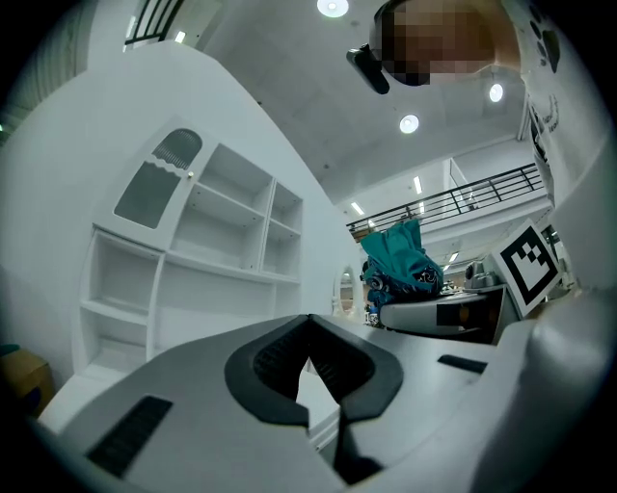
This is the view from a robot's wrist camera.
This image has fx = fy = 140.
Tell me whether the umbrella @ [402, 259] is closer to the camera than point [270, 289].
Yes
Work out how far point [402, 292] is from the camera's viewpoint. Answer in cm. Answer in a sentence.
The range from the camera to point [402, 292] is 13.6cm.
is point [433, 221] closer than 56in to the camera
No
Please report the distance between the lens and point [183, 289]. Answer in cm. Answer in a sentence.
In this image, the depth of point [183, 289] is roughly 60.0cm.
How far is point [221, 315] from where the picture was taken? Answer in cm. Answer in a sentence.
The range from the camera to point [221, 315] is 71.2cm.
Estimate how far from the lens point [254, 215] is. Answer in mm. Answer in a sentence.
The camera sees point [254, 215] at a depth of 790mm.
